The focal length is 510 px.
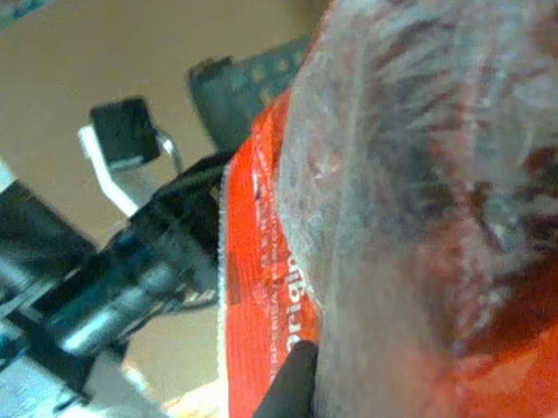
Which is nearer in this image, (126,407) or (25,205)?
(25,205)

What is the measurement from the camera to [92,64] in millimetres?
1001

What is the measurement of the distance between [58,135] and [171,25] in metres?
0.315

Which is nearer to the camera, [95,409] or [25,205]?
[25,205]

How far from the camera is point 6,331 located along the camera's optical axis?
1.158ft

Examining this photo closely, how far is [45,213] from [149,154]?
0.082m

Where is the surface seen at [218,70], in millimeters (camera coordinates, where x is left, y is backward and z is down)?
(66, -556, -153)

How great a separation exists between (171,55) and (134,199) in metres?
0.715

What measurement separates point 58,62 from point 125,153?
2.611ft

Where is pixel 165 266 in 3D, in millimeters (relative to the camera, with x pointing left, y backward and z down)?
(70, -325, 36)

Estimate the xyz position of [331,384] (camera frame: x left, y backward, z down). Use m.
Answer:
(-0.008, -0.075, 0.026)

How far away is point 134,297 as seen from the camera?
0.343 meters

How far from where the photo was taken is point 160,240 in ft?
0.999

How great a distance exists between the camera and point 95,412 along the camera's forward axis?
379 mm

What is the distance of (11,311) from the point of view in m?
0.347

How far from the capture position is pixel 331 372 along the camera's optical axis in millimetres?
76

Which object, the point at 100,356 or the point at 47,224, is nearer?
the point at 47,224

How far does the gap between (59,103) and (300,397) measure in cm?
106.9

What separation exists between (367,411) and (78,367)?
0.347 meters

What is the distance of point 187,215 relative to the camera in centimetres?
29.2

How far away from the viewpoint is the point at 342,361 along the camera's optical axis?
0.247ft
